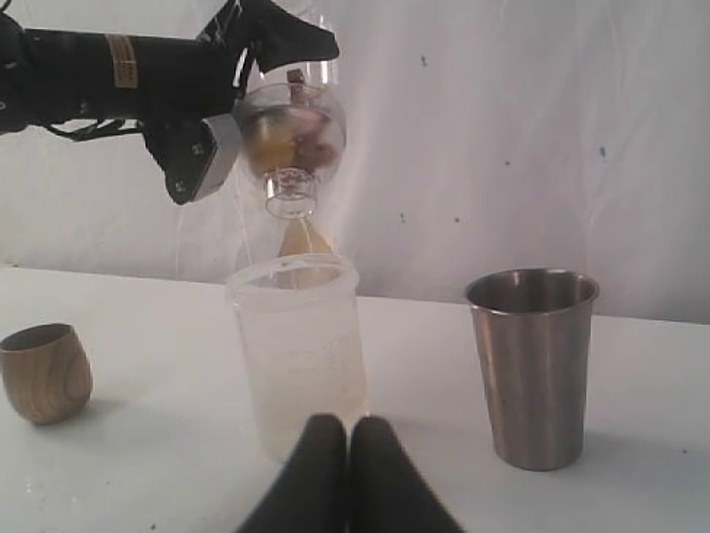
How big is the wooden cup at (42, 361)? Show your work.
Physical size ≈ 9.5 cm
Edge pixels: (31, 328), (61, 420)
Size in pixels = √((61 − 31)² + (420 − 328)²) = 97 px
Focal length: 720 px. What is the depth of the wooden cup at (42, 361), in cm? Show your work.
Depth = focal length × physical size / size in pixels = 720 × 9.5 / 97 = 70.5 cm
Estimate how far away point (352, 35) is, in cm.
82.8
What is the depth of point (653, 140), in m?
0.697
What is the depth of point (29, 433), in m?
0.686
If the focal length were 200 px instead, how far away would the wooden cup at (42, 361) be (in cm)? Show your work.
Depth = focal length × physical size / size in pixels = 200 × 9.5 / 97 = 19.6 cm
